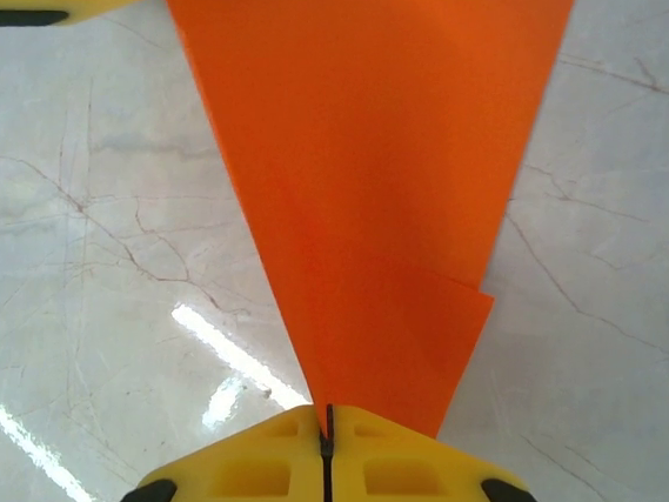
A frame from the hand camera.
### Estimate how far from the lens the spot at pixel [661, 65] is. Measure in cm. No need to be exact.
Somewhere near 10 centimeters.

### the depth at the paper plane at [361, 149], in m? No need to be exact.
Somewhere near 0.11 meters.

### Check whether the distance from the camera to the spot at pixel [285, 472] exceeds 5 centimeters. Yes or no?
Yes.

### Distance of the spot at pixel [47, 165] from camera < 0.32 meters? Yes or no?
Yes.

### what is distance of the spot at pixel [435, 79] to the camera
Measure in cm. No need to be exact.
11 centimeters or so.

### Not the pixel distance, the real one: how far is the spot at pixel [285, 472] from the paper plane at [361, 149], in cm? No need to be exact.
About 8 centimeters.

